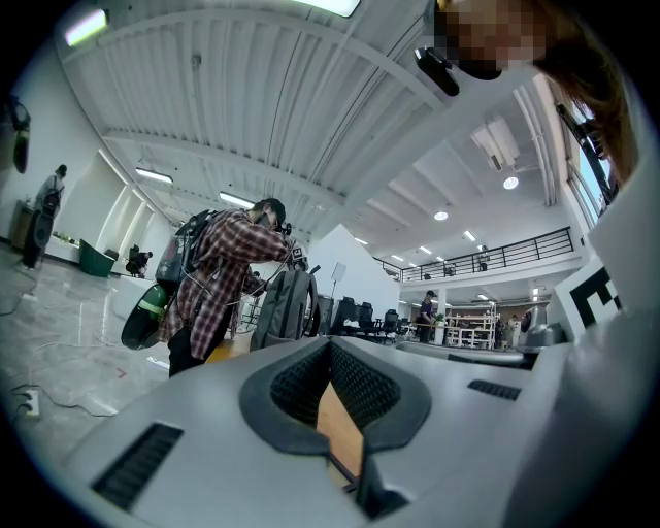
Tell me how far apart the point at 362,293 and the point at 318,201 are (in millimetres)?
2761

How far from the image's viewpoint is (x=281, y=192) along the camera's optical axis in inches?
112.29

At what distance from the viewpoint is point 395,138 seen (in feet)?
4.992

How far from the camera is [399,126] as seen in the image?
139.0 cm

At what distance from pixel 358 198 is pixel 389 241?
275.4 centimetres

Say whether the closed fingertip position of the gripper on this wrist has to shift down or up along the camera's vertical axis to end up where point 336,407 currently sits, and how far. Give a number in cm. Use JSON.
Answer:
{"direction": "down", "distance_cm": 39.6}

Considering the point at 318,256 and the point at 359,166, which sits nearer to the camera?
the point at 359,166

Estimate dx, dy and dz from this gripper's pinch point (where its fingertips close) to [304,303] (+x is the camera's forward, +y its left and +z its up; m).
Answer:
(0.473, 0.106, -0.105)

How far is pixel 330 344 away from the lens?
99 mm

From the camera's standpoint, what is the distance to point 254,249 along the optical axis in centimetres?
57.5

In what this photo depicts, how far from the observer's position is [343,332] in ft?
11.689

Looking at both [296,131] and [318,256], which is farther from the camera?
[318,256]

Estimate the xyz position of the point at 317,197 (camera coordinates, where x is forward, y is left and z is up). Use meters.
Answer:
(2.605, 0.229, 1.139)

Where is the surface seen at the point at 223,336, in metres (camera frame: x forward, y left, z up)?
(0.633, 0.521, -0.363)

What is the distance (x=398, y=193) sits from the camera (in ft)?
9.961

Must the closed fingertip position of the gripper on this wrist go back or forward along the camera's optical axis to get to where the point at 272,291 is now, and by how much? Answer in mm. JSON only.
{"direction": "forward", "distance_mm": 471}

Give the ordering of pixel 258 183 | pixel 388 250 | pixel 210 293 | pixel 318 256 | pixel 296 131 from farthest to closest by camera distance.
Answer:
pixel 388 250 > pixel 318 256 > pixel 258 183 > pixel 296 131 > pixel 210 293

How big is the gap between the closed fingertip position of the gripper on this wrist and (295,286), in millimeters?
486

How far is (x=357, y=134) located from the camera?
162.7cm

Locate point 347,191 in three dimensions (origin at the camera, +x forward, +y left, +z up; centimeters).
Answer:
(265.0, -30.1, 128.1)

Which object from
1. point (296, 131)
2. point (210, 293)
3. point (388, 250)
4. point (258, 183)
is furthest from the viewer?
point (388, 250)

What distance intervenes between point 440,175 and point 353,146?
1.827 metres

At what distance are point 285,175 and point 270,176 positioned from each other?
0.764 ft

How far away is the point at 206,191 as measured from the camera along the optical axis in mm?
2946

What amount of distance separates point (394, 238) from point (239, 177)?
4348mm

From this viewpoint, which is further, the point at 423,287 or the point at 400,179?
the point at 423,287

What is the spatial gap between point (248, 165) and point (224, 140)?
55.0 cm
